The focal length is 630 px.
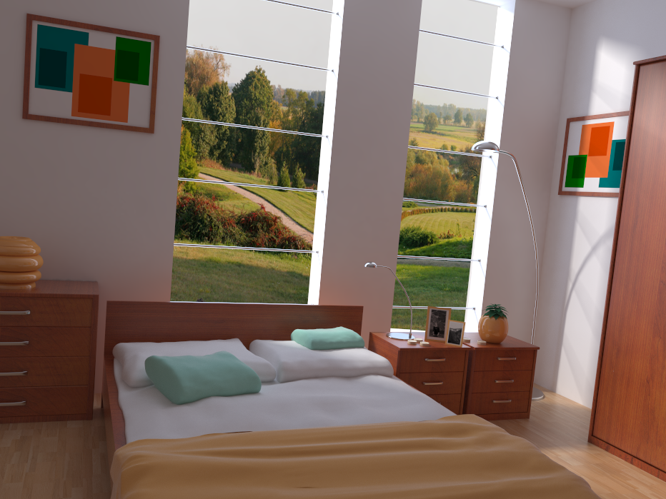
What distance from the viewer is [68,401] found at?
9.91ft

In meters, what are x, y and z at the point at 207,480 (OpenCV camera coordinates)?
(-0.37, 0.67, 1.84)

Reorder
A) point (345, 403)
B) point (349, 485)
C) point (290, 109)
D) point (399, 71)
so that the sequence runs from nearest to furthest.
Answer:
1. point (349, 485)
2. point (345, 403)
3. point (399, 71)
4. point (290, 109)

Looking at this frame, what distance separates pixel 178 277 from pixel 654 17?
4.08m

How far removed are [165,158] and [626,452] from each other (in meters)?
2.83

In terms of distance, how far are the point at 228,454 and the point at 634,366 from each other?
2148 mm

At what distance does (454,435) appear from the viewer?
7.71 feet

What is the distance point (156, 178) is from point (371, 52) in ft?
4.89

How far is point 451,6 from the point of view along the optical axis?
5.97 m

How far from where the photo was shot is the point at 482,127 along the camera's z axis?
6.07 metres

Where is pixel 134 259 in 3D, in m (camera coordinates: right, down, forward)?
(-1.09, 0.05, 3.46)

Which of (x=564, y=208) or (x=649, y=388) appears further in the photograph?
(x=564, y=208)

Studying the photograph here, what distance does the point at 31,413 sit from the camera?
2.97 m

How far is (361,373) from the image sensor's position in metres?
3.10

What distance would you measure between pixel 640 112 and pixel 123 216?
107 inches

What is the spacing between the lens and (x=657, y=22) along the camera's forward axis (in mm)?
3687

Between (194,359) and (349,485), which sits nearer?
(349,485)

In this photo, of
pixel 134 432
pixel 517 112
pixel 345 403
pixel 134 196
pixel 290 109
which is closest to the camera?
pixel 134 432

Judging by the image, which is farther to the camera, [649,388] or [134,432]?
[649,388]

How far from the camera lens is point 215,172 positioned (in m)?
5.65

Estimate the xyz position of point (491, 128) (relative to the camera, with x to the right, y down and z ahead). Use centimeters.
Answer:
(108, -83, 433)

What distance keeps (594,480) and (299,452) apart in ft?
5.18

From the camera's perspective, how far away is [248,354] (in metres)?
3.09
